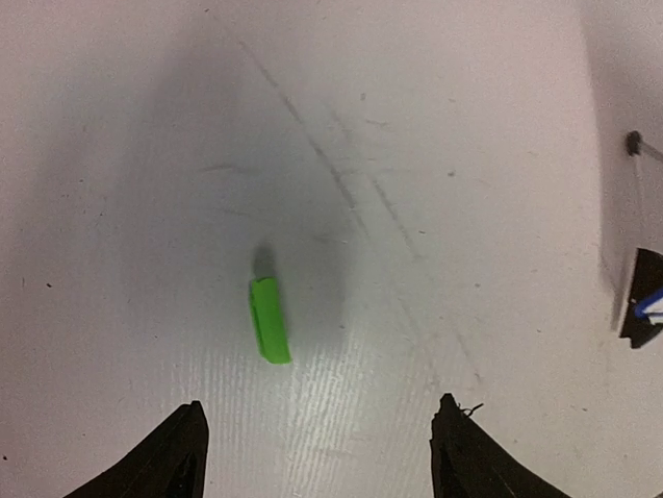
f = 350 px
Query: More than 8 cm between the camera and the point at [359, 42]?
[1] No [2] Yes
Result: 2
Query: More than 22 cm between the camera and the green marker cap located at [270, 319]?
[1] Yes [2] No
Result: 2
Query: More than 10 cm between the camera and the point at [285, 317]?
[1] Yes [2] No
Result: 1
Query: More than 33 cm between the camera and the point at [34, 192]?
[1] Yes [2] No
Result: 2
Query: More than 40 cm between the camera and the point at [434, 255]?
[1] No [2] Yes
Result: 1
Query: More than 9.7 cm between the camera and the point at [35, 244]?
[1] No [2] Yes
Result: 2
